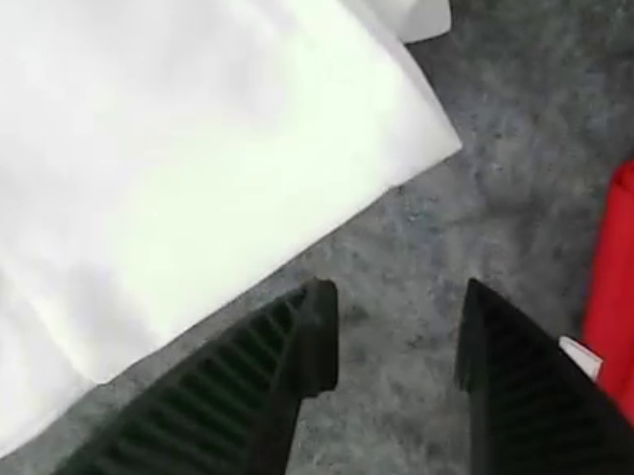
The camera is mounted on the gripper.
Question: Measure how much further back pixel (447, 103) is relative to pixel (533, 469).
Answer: The gap is 96 mm.

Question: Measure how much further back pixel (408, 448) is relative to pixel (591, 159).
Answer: The gap is 46 mm.

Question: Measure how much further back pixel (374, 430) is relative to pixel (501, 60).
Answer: The gap is 54 mm.

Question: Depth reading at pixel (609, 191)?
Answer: 179 mm or so.

